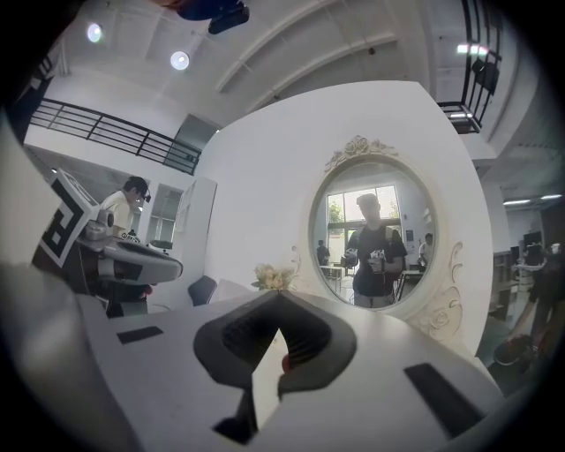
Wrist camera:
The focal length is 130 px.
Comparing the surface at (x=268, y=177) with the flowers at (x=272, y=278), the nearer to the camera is the flowers at (x=272, y=278).
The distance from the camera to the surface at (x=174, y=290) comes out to 102.6 cm.
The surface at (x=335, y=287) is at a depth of 45.6 cm.
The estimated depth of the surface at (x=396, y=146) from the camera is 36.0 cm.
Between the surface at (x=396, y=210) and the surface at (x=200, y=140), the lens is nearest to the surface at (x=396, y=210).
